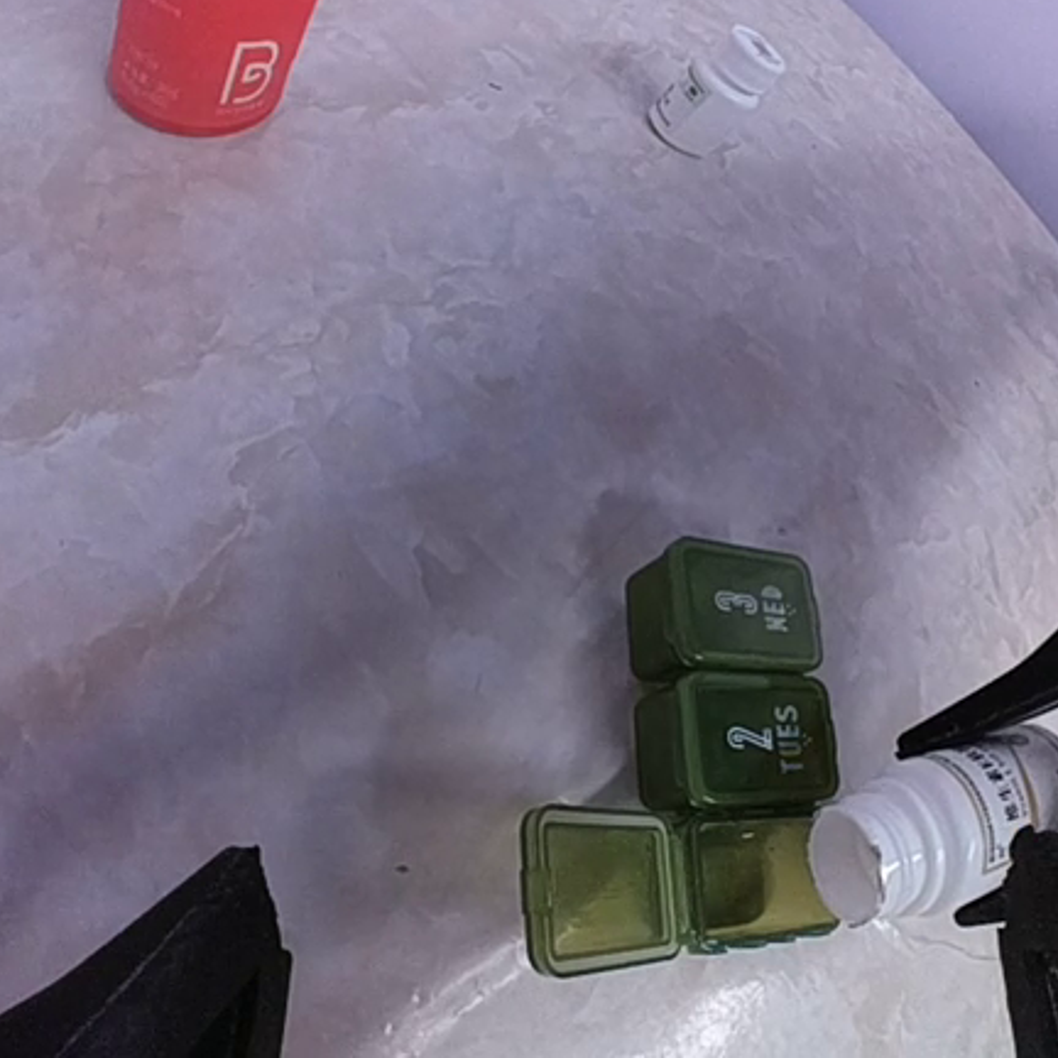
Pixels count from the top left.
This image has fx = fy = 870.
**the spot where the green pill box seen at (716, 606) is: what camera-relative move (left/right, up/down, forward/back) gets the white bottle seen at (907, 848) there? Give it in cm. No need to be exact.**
3 cm to the left, 4 cm up and 4 cm forward.

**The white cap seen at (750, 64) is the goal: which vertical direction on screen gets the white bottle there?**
Up.

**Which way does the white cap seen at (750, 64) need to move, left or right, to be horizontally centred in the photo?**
Left.

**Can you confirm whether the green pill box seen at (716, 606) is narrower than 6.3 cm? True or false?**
True.

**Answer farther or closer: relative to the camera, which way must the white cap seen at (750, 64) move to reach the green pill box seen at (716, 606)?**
Closer.

